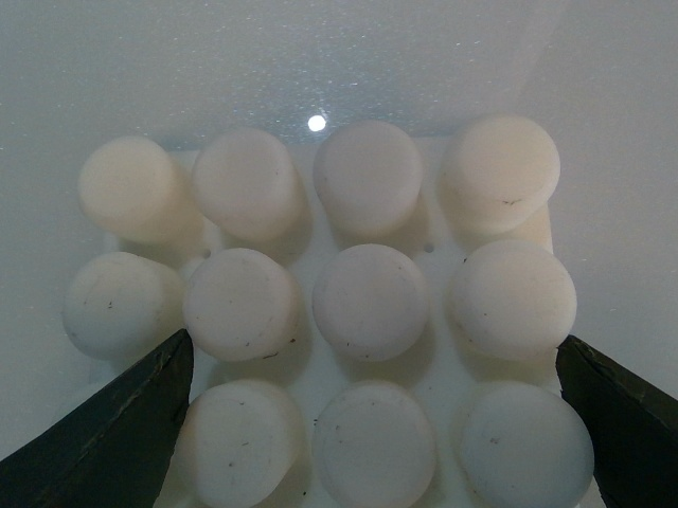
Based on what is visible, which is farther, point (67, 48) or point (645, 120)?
point (67, 48)

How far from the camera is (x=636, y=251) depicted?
12.0 centimetres

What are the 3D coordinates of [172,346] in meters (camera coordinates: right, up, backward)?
(-0.037, -0.019, -0.092)

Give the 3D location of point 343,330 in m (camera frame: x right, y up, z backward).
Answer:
(0.001, -0.015, -0.090)

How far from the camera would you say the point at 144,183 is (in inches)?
4.12

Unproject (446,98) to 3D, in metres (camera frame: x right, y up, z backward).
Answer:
(0.035, 0.053, -0.139)

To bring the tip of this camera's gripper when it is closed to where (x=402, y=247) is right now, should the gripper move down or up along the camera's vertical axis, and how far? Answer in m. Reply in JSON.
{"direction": "up", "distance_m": 0.026}

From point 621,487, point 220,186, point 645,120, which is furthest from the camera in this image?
point 645,120

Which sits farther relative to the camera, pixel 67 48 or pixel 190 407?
pixel 67 48

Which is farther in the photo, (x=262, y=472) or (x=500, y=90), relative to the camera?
(x=500, y=90)

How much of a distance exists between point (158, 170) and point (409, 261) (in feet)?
0.22

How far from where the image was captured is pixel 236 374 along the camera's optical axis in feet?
0.36

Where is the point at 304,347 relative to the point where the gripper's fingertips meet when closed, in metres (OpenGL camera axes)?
(-0.017, 0.000, -0.009)

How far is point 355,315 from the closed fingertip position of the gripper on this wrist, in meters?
0.01

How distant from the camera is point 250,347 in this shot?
9.2 cm

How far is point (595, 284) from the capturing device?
119 millimetres

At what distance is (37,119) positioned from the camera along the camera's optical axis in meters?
0.15

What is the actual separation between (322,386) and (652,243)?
0.336ft

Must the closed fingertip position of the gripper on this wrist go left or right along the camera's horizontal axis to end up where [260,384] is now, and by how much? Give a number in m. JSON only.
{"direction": "left", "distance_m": 0.026}

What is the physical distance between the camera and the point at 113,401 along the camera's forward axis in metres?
0.07

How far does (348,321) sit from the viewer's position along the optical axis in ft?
0.30

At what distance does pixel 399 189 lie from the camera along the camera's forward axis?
0.10 meters

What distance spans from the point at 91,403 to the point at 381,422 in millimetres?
54

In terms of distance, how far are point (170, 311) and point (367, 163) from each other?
59mm

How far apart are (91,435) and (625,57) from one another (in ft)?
0.57

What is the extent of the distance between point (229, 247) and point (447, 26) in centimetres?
10.5

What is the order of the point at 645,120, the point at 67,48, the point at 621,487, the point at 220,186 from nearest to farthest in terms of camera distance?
the point at 621,487 → the point at 220,186 → the point at 645,120 → the point at 67,48
